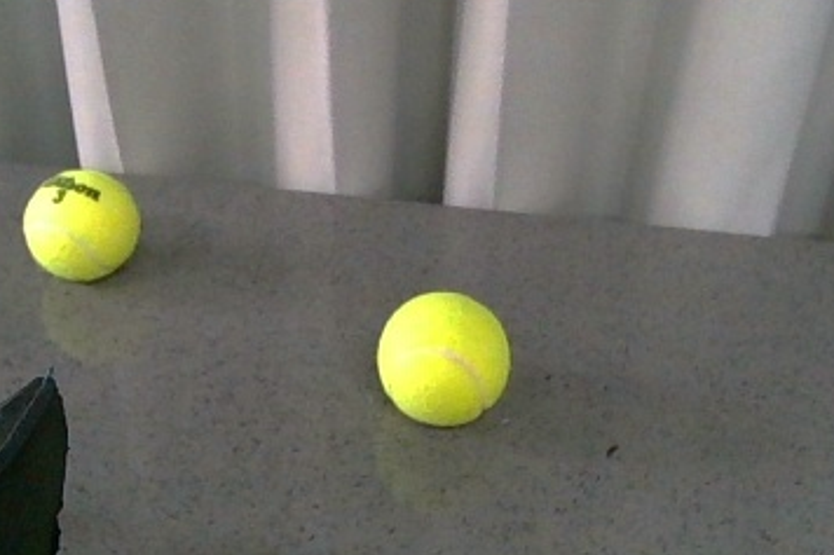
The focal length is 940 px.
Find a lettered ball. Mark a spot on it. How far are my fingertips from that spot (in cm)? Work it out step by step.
Where the fingertips would meet: pixel (437, 410), depth ≈ 10.0 cm
Lettered ball: pixel (78, 214), depth ≈ 55.4 cm
Forward = object depth − fingertip depth = 55.4 − 10.0 = 45.4 cm
Right of the fingertips ≈ -17.8 cm
Down from the fingertips ≈ -1.5 cm
Total distance = √(forward² + right² + down²) = √(45.4² + (-17.8)² + (-1.5)²) = 48.8 cm
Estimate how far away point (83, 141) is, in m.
0.695
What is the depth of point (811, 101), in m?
0.629
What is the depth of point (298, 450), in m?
0.466
